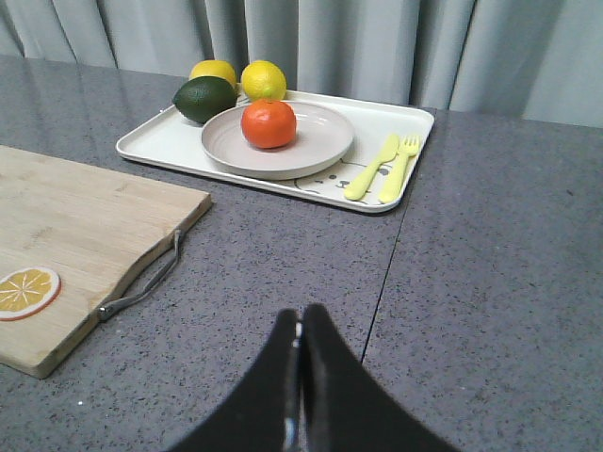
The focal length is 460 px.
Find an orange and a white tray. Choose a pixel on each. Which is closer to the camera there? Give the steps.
Orange: pixel (268, 122), depth ≈ 57.2 cm
White tray: pixel (166, 141), depth ≈ 63.7 cm
Depths: 57.2 < 63.7
Closer: orange
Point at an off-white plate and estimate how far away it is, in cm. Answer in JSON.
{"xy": [325, 132], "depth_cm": 64.8}
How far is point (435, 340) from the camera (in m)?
0.366
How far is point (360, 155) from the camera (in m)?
0.596
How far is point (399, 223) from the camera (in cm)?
48.5
